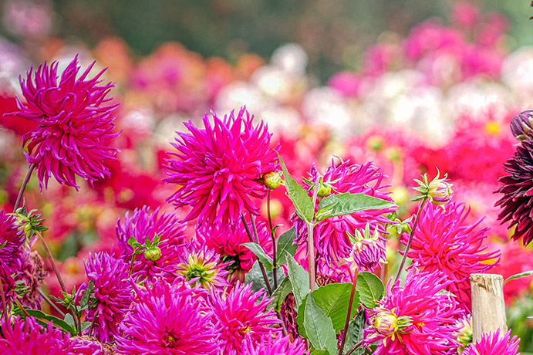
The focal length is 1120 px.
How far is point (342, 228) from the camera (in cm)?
125.7
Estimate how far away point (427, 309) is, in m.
1.18
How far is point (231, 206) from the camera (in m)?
1.20
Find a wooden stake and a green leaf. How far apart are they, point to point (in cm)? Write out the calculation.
Wooden stake: at (482, 325), depth ≈ 122.3 cm
Green leaf: at (351, 204), depth ≈ 119.3 cm
Offset across the image ≈ 19.3 cm
Depth offset = 122.3 - 119.3 = 3.0 cm
Total distance = √(offset across the image² + depth offset²) = √(19.3² + 3.0²) = 19.5 cm
